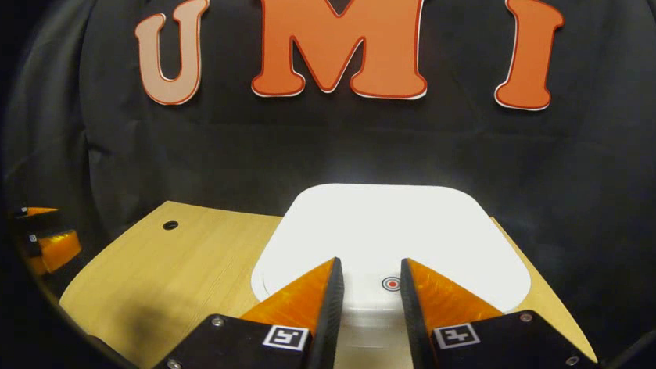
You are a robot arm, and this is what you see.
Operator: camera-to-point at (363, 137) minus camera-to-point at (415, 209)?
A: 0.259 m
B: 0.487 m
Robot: A
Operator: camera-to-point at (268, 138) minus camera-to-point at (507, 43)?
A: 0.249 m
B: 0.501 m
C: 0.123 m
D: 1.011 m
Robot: A
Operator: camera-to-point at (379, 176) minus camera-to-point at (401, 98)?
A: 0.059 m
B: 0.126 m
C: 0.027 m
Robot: B
